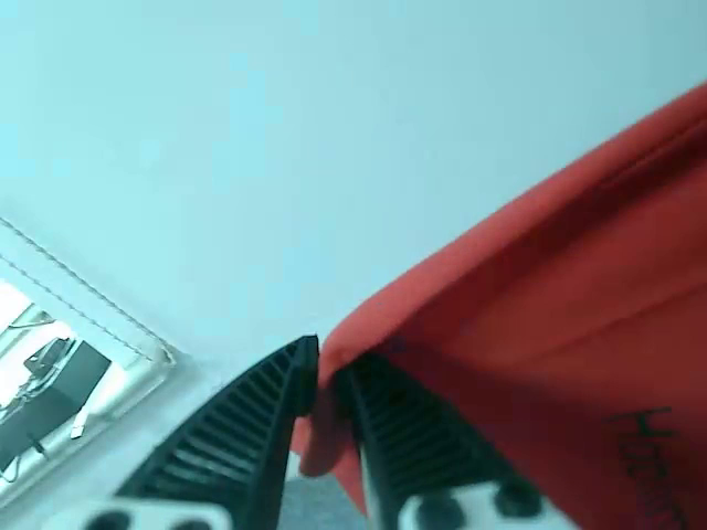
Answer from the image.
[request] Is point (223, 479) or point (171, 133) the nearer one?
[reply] point (223, 479)
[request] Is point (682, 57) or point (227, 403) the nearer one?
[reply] point (227, 403)
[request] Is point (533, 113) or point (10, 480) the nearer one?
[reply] point (533, 113)
